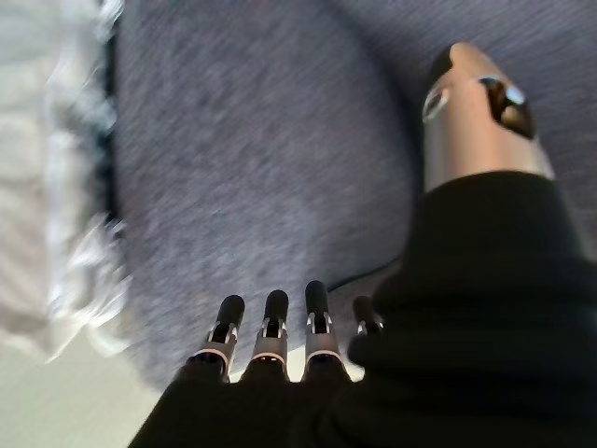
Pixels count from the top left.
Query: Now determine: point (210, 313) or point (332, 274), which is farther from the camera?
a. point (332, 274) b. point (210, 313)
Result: a
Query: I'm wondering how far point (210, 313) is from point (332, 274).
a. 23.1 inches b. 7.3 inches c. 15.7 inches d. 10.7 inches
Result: b
